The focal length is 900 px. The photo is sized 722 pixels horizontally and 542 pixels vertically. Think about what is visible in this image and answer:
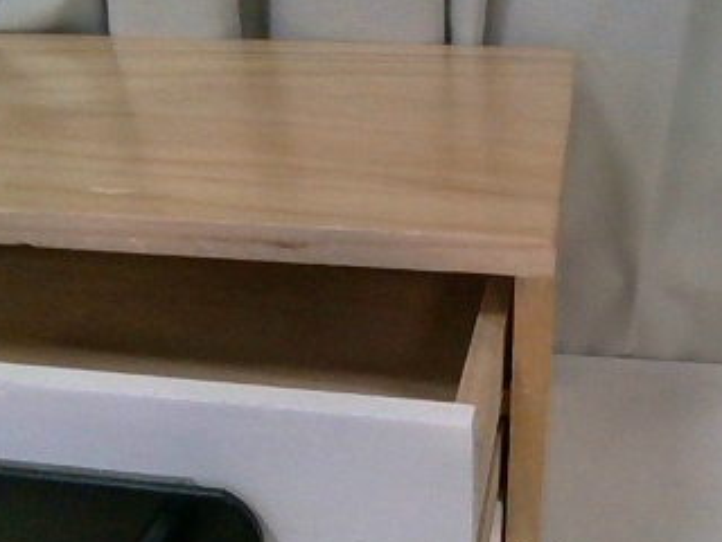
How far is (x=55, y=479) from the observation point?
22.2cm

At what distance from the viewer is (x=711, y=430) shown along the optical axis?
1.693 ft

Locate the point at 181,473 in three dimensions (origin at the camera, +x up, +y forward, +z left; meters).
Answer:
(-0.049, 0.216, 0.043)

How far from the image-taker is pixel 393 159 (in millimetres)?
324

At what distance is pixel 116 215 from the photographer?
281 millimetres

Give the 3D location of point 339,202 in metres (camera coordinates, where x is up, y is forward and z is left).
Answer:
(0.021, 0.286, 0.006)

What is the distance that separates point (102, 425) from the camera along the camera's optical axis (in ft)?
0.711

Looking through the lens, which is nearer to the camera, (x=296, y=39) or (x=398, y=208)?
(x=398, y=208)

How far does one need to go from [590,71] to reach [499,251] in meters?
0.285

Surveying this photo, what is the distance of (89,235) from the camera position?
285 mm

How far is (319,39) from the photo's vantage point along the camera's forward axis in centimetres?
53.4

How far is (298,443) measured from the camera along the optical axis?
20.4 cm

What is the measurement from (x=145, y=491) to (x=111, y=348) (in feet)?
0.567

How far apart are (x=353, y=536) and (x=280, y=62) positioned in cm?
31.8

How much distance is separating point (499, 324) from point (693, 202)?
0.312 meters

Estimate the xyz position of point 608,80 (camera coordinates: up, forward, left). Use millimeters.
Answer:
(106, 506, -139)

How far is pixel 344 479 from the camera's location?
20.5cm

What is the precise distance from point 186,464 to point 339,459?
0.127 ft

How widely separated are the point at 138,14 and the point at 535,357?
1.221ft
